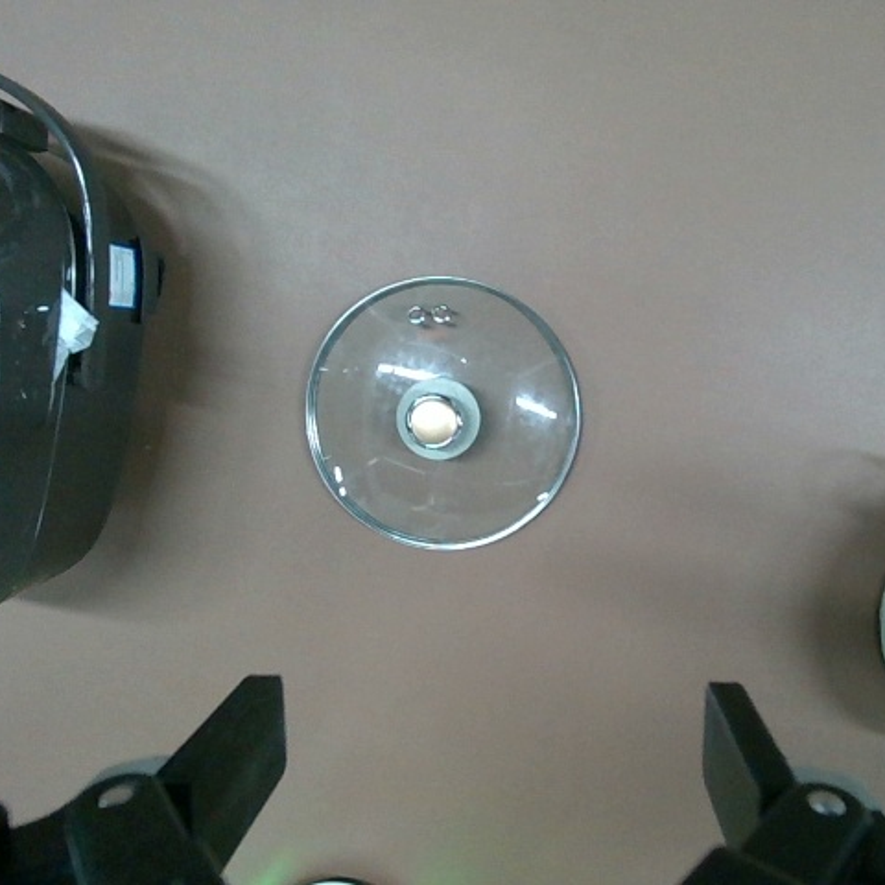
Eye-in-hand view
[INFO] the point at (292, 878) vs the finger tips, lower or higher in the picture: Lower.
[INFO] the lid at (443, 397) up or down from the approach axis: Up.
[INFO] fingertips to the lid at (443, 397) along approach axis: 43.1 cm.
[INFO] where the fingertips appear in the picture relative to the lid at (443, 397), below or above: Below.
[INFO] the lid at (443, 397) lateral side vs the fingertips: Left.
